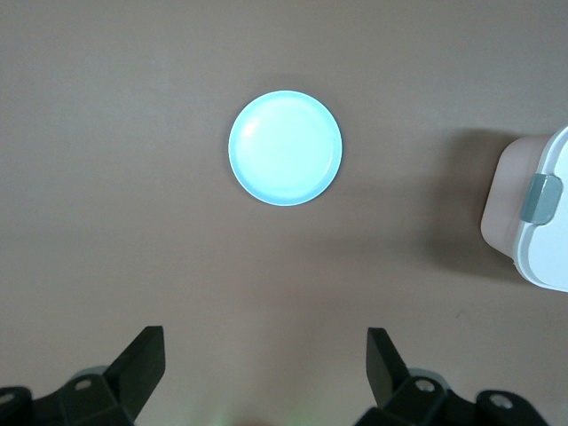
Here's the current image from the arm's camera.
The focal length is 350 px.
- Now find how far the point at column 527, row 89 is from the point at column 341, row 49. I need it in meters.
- Around 0.319 meters.
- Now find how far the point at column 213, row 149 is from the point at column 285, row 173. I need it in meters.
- Around 0.128 meters.
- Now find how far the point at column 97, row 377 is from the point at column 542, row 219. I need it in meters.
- Around 0.525 meters.
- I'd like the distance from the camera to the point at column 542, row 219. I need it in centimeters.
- Roughly 44.8 centimeters.
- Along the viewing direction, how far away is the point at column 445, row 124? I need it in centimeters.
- Its depth is about 57.7 centimeters.
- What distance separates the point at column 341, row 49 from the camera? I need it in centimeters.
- Close to 55.1 centimeters.
